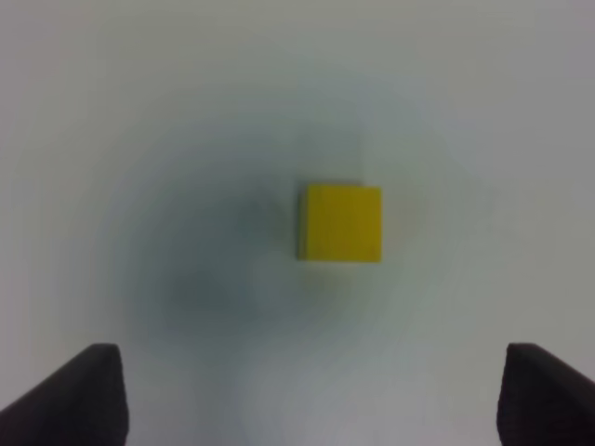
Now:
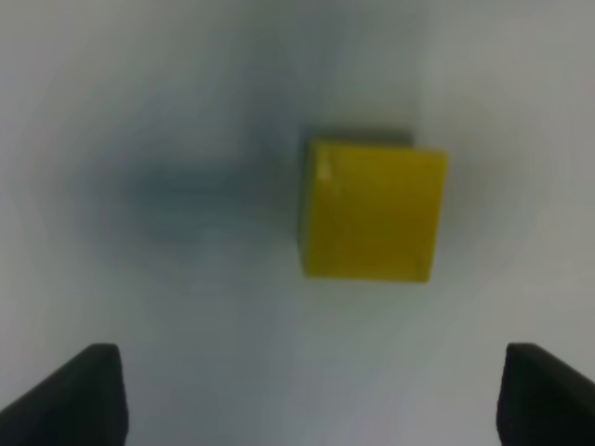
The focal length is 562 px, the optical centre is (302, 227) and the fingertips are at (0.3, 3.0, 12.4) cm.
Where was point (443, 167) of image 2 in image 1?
[380, 195]
